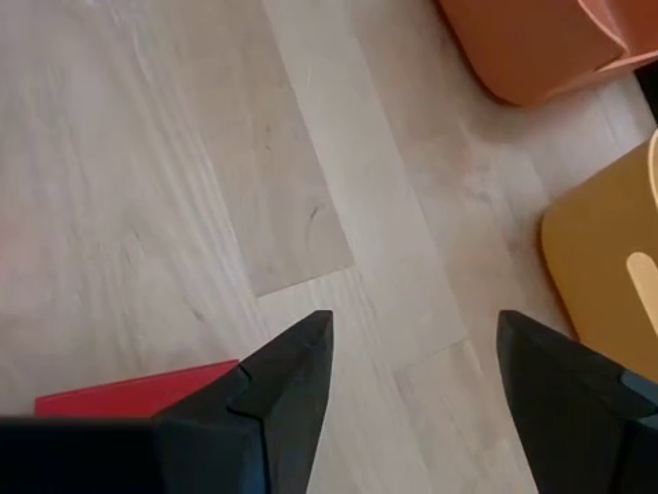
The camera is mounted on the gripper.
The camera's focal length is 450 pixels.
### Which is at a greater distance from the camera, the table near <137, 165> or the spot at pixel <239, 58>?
spot at pixel <239, 58>

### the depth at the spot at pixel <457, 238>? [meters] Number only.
0.228

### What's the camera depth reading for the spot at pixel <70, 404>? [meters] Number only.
0.146

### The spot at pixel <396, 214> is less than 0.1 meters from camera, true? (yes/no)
no

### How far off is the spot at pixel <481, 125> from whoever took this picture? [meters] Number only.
0.257

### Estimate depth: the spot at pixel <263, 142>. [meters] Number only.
0.204

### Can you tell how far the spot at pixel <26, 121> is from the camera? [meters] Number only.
0.172

